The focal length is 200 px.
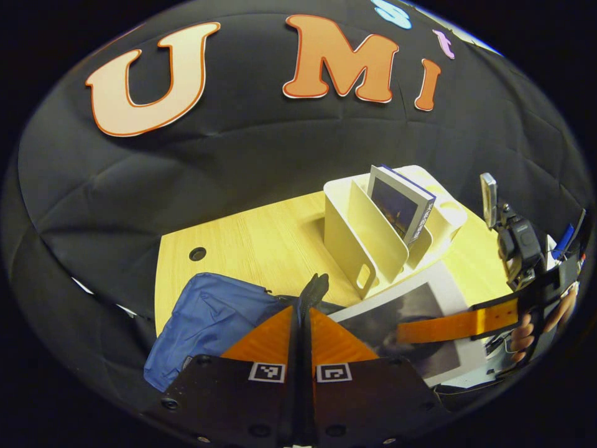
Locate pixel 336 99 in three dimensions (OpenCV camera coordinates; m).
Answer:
(0.102, -0.373, 0.415)

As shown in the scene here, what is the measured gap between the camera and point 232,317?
267 millimetres

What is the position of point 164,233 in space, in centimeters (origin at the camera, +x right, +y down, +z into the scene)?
(-43.3, 3.2, 53.1)

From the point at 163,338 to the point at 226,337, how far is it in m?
0.125

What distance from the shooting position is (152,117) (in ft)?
0.851

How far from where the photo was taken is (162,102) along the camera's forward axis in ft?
0.809

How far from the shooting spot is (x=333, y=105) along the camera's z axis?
0.428 m

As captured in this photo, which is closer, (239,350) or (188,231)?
(239,350)

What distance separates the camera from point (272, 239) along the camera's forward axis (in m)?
0.553

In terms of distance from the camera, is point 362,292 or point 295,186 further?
point 295,186

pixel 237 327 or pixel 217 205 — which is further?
pixel 217 205

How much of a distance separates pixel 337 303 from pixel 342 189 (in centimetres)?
30.2

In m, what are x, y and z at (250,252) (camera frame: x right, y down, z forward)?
(-0.129, 0.087, 0.517)

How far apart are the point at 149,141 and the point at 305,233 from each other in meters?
0.497

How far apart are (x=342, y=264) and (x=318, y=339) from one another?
1.256ft

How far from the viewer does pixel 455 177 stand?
3.481 feet

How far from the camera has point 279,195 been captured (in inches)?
24.45

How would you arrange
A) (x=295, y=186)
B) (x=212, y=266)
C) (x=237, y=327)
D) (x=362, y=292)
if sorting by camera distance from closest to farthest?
(x=237, y=327), (x=362, y=292), (x=212, y=266), (x=295, y=186)

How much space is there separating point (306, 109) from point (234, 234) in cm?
44.2

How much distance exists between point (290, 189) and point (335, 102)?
1.091 feet

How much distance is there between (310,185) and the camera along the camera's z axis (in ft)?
2.090

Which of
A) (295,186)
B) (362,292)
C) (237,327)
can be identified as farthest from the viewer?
(295,186)

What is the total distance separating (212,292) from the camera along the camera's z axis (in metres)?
0.300
